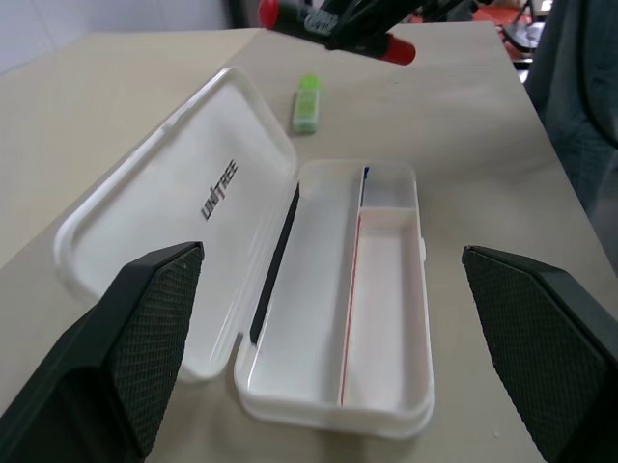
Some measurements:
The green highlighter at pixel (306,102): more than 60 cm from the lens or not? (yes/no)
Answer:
No
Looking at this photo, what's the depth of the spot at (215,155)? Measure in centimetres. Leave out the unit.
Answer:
20.4
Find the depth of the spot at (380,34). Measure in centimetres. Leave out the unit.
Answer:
23.0
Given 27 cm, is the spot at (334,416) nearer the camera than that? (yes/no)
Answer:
Yes
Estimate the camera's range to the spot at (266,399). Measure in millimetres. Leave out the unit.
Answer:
165
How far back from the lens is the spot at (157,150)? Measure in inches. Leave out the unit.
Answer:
6.8
